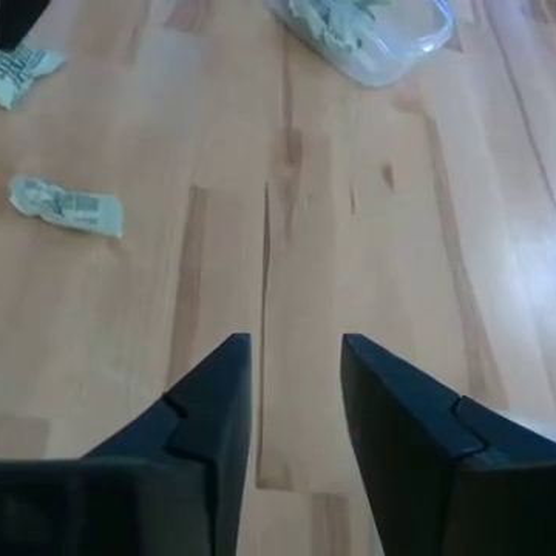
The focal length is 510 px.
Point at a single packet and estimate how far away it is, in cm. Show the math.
Pixel: (67, 204)
Edge pixels: (10, 193), (123, 219)
Size in the image = sqrt((123 - 10)^2 + (219 - 193)^2) = 116 px
Real size: about 5.3 cm
Distance from the camera = focal length * real size / size in the image = 510 * 5.3 / 116 = 23.3 cm
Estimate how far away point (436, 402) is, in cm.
7.5
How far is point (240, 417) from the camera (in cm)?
8.0
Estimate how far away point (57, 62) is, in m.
0.290
